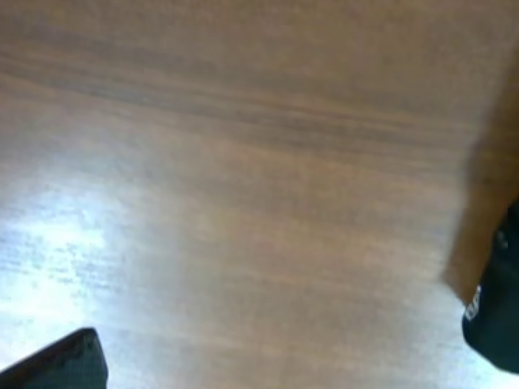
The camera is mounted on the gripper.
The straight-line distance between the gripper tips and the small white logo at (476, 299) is 22.0cm.
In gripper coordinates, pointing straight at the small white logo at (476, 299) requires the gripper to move down.
